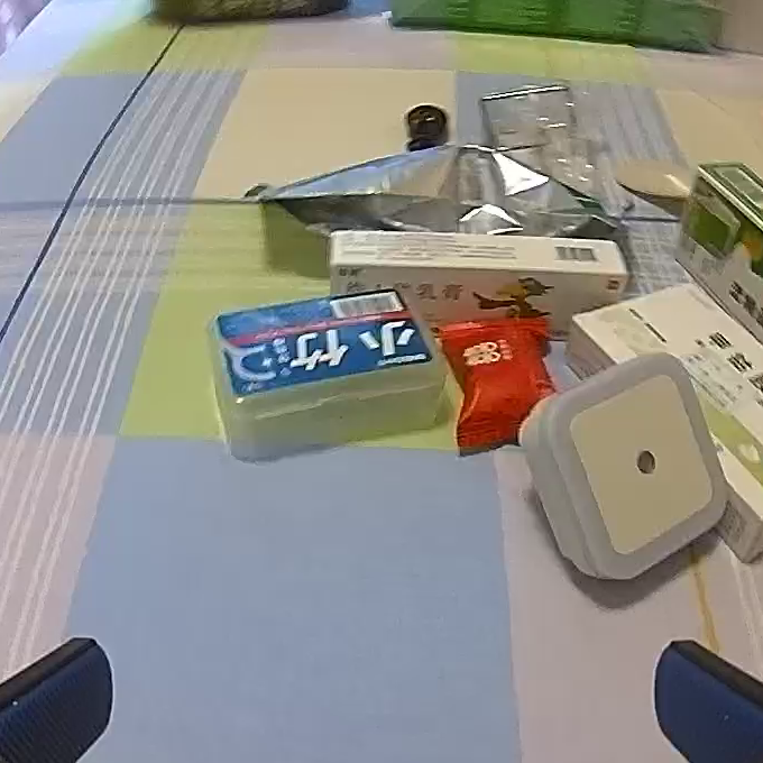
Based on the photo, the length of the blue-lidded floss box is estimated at 8 centimeters.
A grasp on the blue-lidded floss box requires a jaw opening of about 6 centimeters.
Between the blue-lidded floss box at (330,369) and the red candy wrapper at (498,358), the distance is 7 centimeters.
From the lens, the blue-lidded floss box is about 30 centimeters away.
